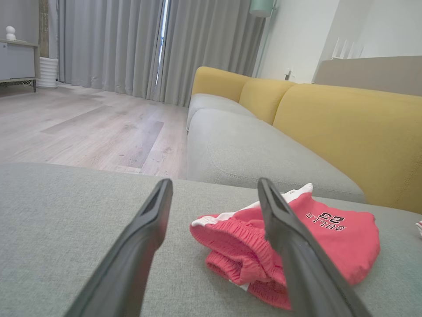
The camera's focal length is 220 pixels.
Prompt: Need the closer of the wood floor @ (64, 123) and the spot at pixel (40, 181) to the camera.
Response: The spot at pixel (40, 181).

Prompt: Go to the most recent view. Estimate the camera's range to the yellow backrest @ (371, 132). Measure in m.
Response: 0.78m.

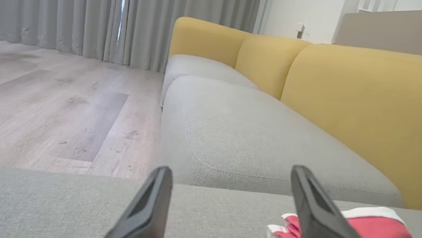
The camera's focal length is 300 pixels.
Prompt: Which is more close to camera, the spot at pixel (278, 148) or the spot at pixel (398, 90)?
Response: The spot at pixel (278, 148).

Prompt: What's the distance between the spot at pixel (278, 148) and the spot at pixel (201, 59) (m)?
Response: 1.89m.

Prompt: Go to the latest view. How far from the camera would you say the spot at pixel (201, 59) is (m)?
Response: 2.49m.

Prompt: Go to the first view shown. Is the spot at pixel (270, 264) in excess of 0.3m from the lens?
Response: Nope.

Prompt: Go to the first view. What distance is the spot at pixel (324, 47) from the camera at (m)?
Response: 1.71m.

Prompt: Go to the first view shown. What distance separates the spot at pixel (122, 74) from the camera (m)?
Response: 3.35m.

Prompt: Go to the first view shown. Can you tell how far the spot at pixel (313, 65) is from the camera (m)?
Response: 1.81m.

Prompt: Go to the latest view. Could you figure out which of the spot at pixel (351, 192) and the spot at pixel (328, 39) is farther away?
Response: The spot at pixel (328, 39).

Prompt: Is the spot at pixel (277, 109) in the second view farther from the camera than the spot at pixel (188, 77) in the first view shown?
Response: Nope.

